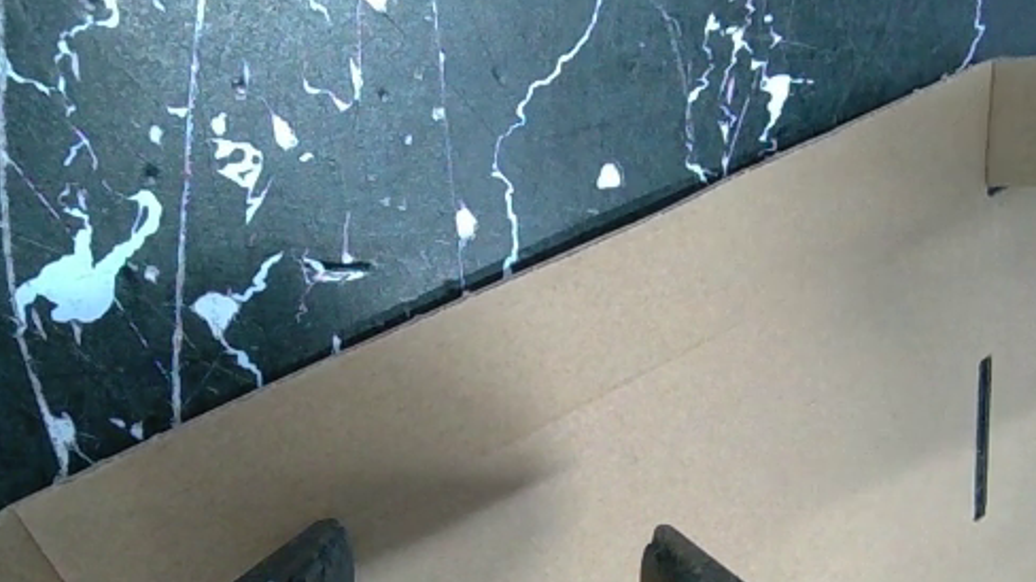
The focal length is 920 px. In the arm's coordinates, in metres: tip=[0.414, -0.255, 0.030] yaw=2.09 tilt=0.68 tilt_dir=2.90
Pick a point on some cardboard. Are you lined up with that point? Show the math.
Cardboard: pixel (705, 379)
Where the gripper would land, going straight down: (455, 506)
Error right in the image ≈ 0.053 m
Error up in the image ≈ 0.015 m
Image right, in the arm's axes = (cos(yaw), sin(yaw)) = (cos(2.09), sin(2.09)) = (-0.496, 0.868)
Image up, in the arm's axes = (-sin(yaw), cos(yaw)) = (-0.868, -0.496)
Move = error right × image right + error up × image up = 0.053 × (-0.496, 0.868) + 0.015 × (-0.868, -0.496) = (-0.039, 0.039) m
Goal = tip + move = (0.414, -0.255) + (-0.039, 0.039) = (0.375, -0.216) m
Length of the move = √((-0.039)² + 0.039²) = 0.055 m
Lined up (within 0.02 m)? 0.055 ≥ 0.02, so no
